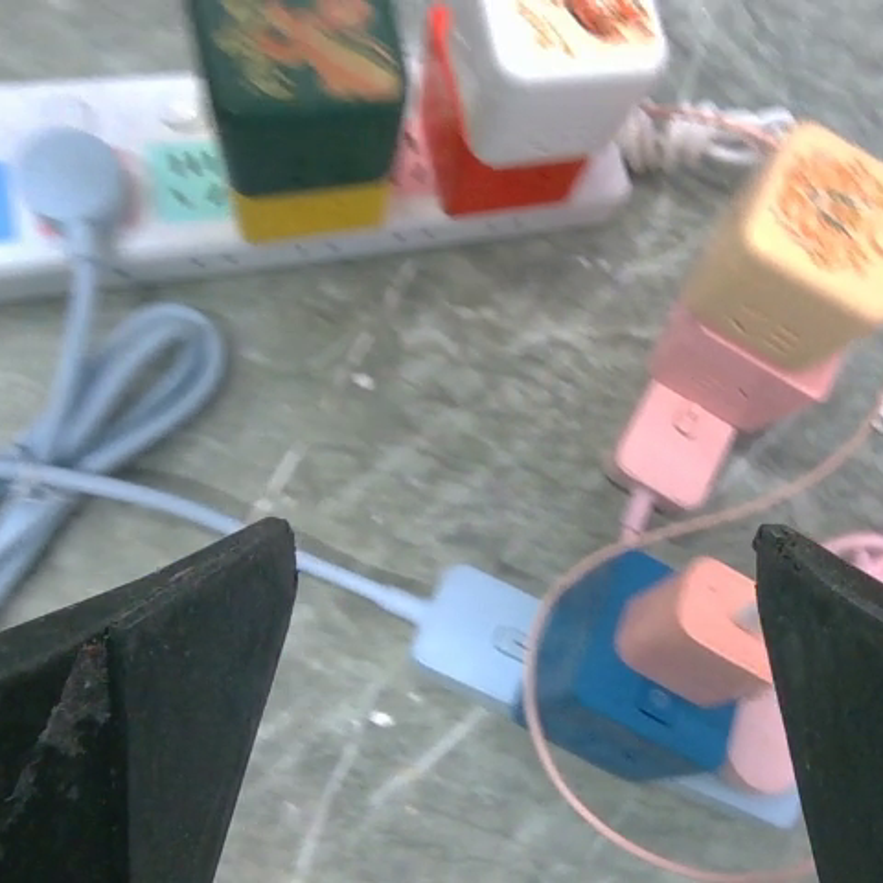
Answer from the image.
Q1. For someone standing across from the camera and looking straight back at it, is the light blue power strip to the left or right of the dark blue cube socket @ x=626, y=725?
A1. Right.

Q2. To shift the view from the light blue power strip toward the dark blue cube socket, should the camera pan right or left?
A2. Right.

